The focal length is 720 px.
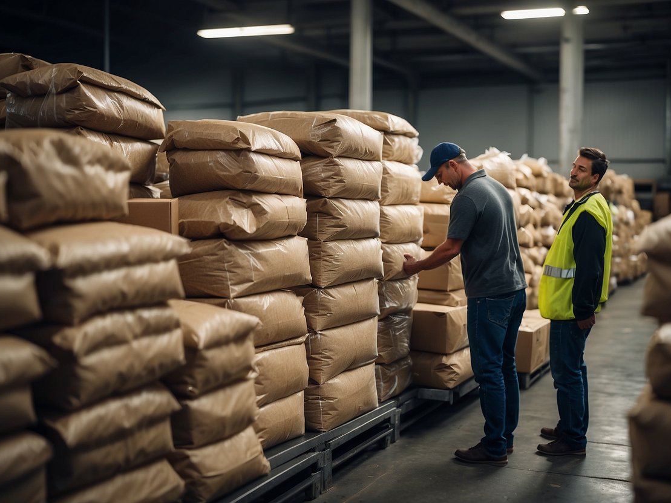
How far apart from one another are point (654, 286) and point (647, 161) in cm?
1593

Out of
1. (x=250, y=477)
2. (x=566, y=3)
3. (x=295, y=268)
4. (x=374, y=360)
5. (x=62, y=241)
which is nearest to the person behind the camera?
(x=62, y=241)

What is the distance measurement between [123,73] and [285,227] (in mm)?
15075

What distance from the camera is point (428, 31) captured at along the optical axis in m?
14.8

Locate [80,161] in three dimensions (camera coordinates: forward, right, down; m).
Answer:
(2.15, -0.77, -0.27)

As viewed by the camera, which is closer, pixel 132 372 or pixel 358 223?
pixel 132 372

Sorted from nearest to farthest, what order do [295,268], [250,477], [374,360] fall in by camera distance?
[250,477]
[295,268]
[374,360]

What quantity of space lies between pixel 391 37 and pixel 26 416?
1415 cm

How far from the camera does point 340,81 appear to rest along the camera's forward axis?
18094 millimetres

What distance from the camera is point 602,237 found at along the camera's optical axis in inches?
153

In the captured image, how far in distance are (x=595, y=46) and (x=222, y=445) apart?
14695mm

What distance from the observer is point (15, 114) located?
296 centimetres

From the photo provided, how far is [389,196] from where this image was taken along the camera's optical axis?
14.2 feet

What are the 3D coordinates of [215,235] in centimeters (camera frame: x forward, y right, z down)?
(309, -52, -7)

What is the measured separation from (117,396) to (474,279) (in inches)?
87.3

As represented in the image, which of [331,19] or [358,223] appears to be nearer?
[358,223]

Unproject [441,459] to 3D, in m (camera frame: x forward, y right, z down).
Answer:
(4.01, 0.59, 1.17)

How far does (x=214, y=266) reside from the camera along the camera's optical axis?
3.02 meters

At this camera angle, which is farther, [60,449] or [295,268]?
[295,268]

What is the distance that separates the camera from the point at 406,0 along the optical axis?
10.7 metres

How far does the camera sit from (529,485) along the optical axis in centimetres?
361

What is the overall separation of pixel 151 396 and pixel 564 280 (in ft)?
8.27

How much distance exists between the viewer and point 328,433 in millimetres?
3543
